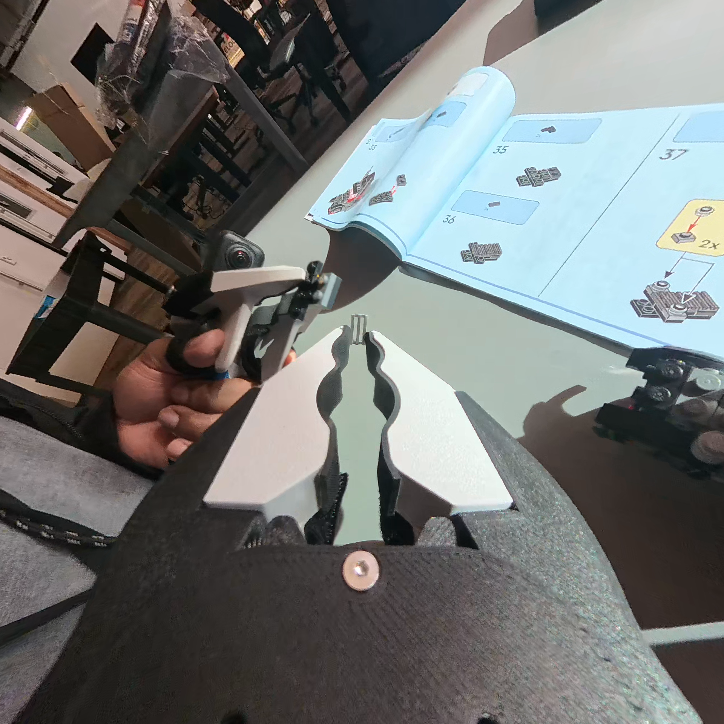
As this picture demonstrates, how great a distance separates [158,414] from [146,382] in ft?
0.082

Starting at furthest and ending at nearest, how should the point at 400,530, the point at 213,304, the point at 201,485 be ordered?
1. the point at 213,304
2. the point at 400,530
3. the point at 201,485

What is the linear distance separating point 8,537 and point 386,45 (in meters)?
1.400

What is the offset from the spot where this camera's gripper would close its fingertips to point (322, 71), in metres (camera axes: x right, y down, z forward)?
(-0.119, -0.880, 0.784)

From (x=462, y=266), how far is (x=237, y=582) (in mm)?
193

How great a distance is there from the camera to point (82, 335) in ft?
11.522

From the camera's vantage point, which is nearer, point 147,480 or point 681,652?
point 681,652

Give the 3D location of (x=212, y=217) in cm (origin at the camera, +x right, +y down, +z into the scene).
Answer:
(-144.4, -139.3, 292.7)

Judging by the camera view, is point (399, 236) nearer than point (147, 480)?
Yes

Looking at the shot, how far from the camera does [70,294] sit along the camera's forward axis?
47.49 inches

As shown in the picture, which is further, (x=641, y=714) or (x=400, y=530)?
(x=400, y=530)

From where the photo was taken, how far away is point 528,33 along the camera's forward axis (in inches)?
9.62

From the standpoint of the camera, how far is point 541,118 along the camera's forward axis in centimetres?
20.3

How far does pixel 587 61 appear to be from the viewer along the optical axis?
0.658 ft

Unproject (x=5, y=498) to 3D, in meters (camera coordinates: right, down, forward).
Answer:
(-0.202, 0.077, 0.172)

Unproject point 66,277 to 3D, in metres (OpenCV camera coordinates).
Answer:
(-1.540, -0.441, 1.583)

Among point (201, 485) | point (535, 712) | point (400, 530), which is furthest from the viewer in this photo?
point (400, 530)

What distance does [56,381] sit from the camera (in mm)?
1347

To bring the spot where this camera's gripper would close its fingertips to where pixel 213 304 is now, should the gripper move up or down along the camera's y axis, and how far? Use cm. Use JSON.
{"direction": "up", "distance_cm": 2.1}

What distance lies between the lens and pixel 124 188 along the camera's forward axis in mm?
1337

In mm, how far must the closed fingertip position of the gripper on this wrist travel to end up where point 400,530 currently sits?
103

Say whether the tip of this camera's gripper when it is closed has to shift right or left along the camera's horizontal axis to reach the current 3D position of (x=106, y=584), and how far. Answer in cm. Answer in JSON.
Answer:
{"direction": "left", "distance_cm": 4.2}

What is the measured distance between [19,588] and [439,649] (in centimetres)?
23.9

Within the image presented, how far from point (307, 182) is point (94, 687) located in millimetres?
431

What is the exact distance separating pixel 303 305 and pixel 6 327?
466.9 cm

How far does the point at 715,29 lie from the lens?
16.0cm

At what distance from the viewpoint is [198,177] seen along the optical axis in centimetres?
333.0
